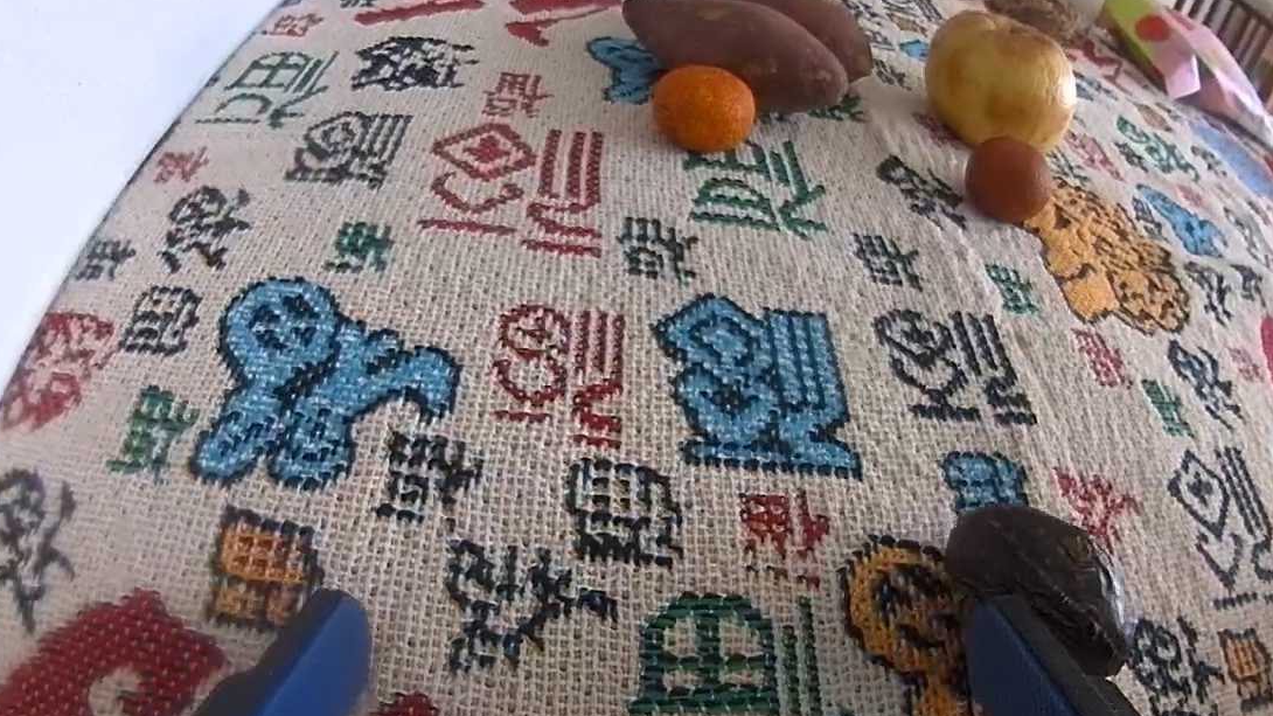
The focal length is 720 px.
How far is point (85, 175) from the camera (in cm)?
14.5
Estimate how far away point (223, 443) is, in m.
0.127
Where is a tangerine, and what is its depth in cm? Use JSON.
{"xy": [698, 106], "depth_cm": 20.6}
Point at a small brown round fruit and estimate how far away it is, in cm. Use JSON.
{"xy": [1010, 180], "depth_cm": 21.7}
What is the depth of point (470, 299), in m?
0.163
